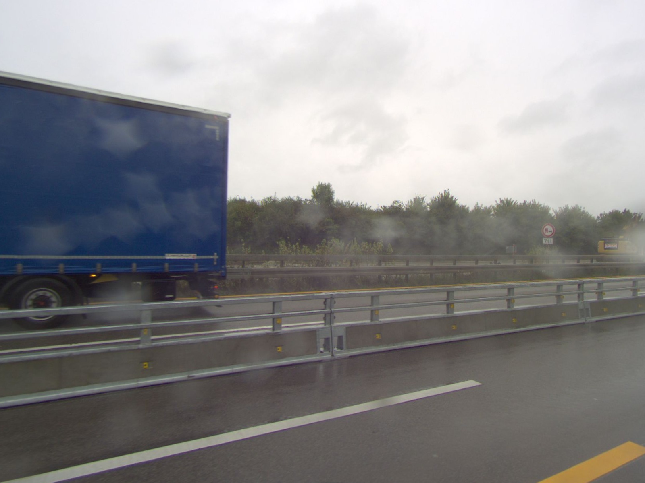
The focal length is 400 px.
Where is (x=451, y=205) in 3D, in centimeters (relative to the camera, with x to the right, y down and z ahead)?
(1665, -454, 5071)

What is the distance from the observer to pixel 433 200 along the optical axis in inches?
2031

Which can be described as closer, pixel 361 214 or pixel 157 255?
pixel 157 255

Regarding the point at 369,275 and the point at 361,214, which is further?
the point at 361,214

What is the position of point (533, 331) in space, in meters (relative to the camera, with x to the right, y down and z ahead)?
(4.22, 1.73, 7.79)

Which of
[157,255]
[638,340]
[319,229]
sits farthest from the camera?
[319,229]

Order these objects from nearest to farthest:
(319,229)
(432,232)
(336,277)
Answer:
(336,277) → (319,229) → (432,232)

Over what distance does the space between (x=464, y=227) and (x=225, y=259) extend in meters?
47.6

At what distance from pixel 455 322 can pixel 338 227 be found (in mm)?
36522

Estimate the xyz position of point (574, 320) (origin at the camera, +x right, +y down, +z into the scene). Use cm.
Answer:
(491, 149, 758)

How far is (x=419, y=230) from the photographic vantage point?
47.8 m

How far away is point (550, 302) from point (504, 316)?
59.1 inches

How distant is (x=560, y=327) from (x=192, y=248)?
7394 millimetres

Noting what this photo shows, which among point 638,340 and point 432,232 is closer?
point 638,340

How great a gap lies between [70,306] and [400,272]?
13.4 m

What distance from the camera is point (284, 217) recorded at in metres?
8.51

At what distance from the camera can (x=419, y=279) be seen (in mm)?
15656

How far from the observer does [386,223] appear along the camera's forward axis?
4589cm

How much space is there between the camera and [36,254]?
6634mm

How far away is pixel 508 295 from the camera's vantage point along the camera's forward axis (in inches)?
280

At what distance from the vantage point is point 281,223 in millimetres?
8510

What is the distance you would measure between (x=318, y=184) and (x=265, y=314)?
3702 cm

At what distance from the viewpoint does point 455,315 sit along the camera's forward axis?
20.9ft
